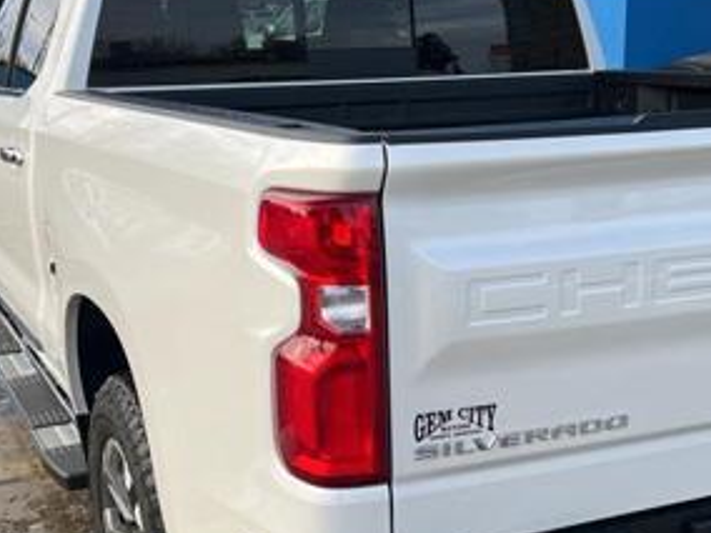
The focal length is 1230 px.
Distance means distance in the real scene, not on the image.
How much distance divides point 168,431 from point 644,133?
117 cm

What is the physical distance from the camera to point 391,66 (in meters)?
4.12

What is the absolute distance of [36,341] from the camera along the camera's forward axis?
441 cm

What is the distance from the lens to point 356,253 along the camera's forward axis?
1975 mm

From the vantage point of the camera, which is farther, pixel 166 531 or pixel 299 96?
pixel 299 96

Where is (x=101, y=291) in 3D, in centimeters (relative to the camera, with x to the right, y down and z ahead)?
(-63, 6, 311)

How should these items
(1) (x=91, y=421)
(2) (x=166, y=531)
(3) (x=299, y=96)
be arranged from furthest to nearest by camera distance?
(3) (x=299, y=96), (1) (x=91, y=421), (2) (x=166, y=531)

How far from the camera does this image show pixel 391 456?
2.05 metres

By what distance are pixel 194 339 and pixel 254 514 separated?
0.38 metres

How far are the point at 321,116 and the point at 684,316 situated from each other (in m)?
2.01

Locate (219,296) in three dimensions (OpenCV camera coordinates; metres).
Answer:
(-0.25, 0.06, 2.27)

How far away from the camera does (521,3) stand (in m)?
4.32

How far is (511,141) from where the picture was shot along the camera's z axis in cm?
204

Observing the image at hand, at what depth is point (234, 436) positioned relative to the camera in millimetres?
2265

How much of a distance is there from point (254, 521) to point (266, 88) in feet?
6.42

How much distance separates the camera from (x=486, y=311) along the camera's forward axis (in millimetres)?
2022

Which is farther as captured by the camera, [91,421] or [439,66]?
[439,66]

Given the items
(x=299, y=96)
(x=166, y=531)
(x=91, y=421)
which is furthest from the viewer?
(x=299, y=96)

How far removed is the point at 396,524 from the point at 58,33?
7.94ft

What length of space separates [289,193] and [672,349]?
0.76 meters

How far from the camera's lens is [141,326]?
2.76 metres

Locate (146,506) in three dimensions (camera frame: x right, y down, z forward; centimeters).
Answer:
(-48, 55, 284)

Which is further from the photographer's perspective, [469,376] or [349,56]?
[349,56]
